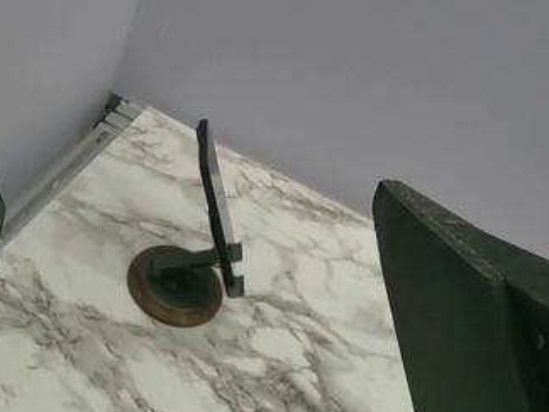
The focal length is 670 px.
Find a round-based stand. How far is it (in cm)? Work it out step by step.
Location: (173, 297)
Edge pixels: (132, 261), (214, 313)
Apparent span = √((214 − 132)² + (313 − 261)²) = 97 px
Actual span ≈ 9.1 cm
Distance = focal length × actual span / apparent span = 670 × 9.1 / 97 = 62.9 cm
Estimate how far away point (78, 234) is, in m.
0.648
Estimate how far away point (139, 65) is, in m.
0.855
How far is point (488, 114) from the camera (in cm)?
73.0
